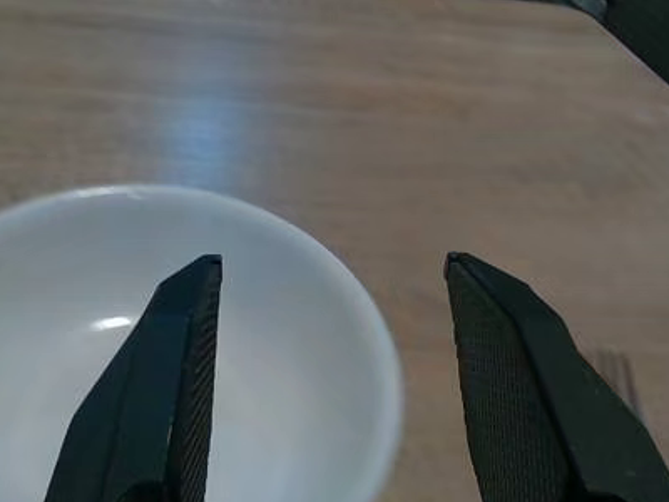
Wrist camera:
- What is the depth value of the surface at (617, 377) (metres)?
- 0.298 m.
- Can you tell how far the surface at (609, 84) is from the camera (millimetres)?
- 545 mm.
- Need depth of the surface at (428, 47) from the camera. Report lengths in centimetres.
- 52.9 cm.
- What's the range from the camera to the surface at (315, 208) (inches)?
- 13.5 in.
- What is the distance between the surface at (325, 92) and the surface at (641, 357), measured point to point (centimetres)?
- 23.7 cm.
